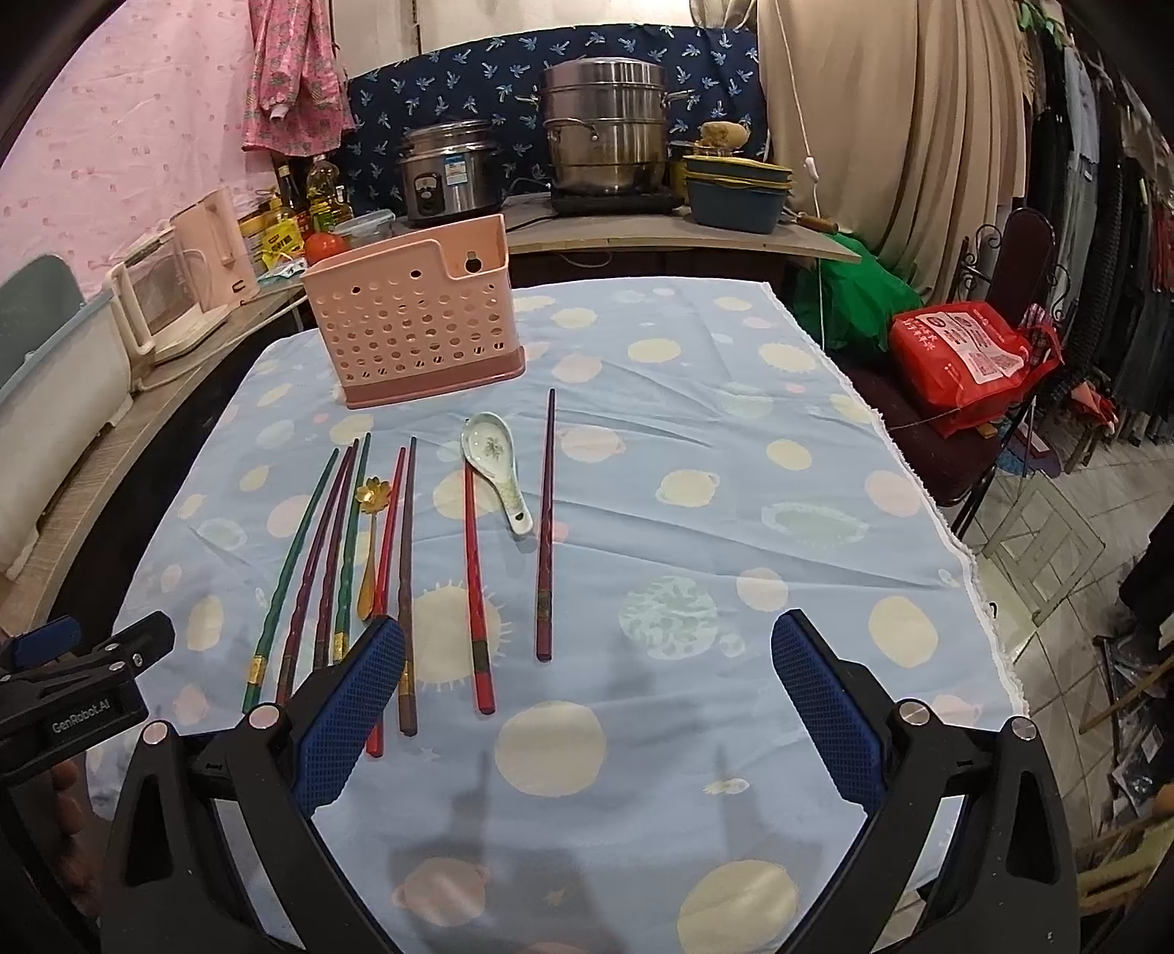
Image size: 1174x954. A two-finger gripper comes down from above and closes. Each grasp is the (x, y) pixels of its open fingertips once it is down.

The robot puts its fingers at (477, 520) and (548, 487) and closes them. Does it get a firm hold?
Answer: Yes

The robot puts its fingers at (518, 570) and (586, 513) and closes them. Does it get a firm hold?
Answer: No

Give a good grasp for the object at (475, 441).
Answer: [[438, 459], [536, 431]]

